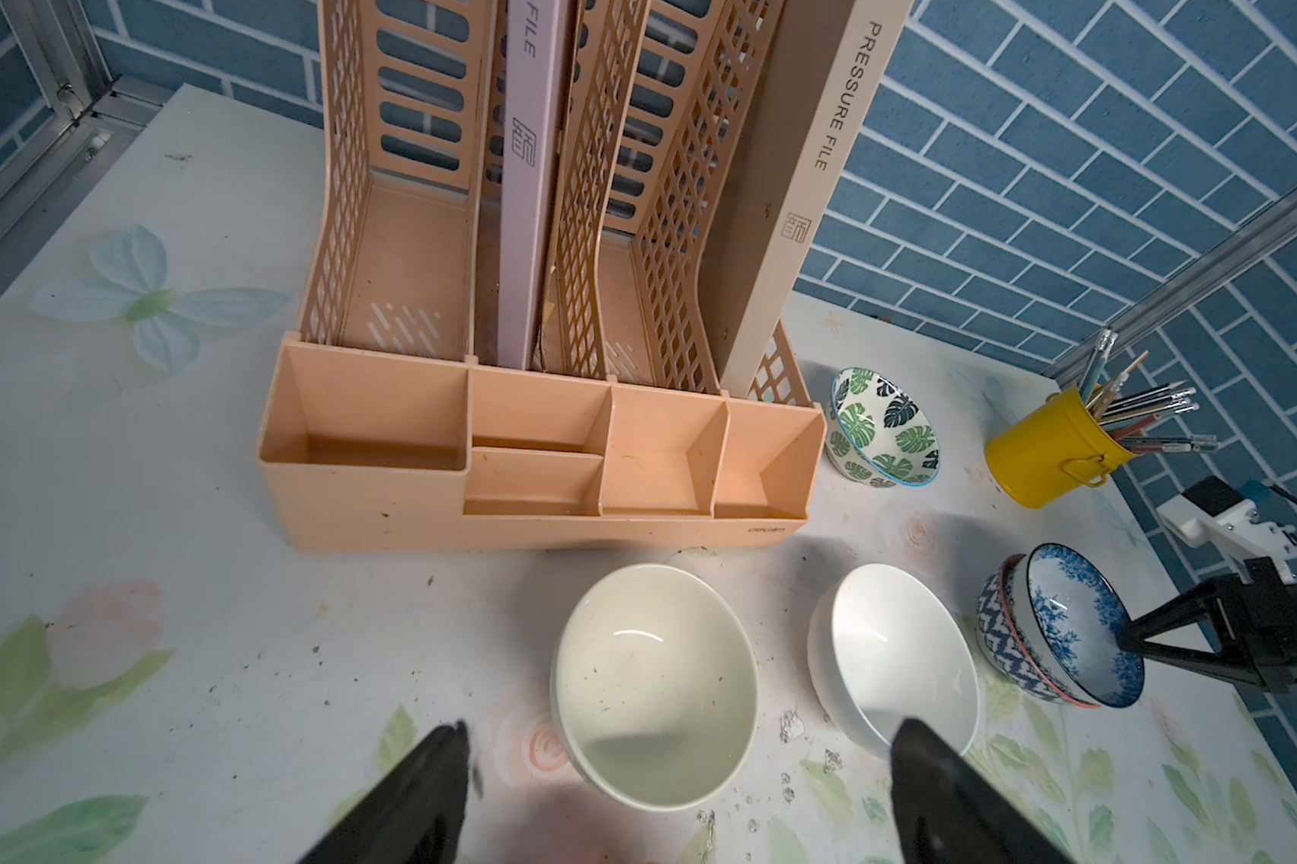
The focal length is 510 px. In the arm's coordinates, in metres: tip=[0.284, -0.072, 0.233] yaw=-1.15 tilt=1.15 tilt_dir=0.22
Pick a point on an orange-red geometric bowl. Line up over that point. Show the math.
Orange-red geometric bowl: at (994, 619)
Where the gripper would land: (500, 793)
Offset right in the image ≈ 0.358 m
Offset up in the image ≈ 0.115 m
Image right, in the arm's axes = (cos(yaw), sin(yaw)) = (cos(-1.15), sin(-1.15)) = (0.408, -0.913)
Image up, in the arm's axes = (-sin(yaw), cos(yaw)) = (0.913, 0.408)
Move = offset right × image right + offset up × image up = 0.358 × (0.408, -0.913) + 0.115 × (0.913, 0.408) = (0.251, -0.280) m
Goal = tip + move = (0.284, -0.072) + (0.251, -0.280) = (0.535, -0.352) m
Distance to move = √(0.251² + (-0.280)²) = 0.376 m
Lined up before the move (within 0.02 m)? 0.376 ≥ 0.02, so no
